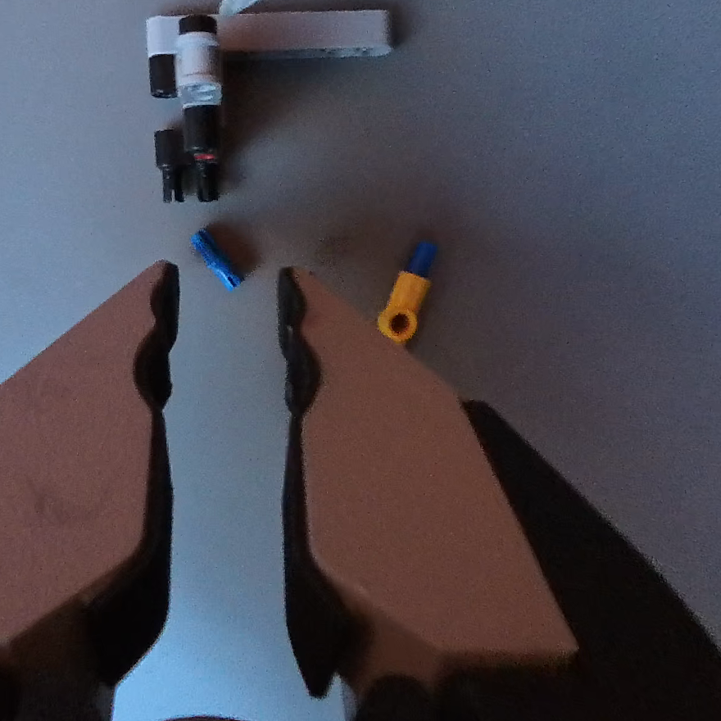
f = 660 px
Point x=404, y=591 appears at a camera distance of 7.2 centimetres.
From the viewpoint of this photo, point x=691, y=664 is 7.1 centimetres away.
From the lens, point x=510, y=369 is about 17.7 centimetres away.
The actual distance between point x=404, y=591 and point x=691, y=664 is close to 2.7 centimetres.
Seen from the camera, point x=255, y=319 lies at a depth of 16.0 centimetres.
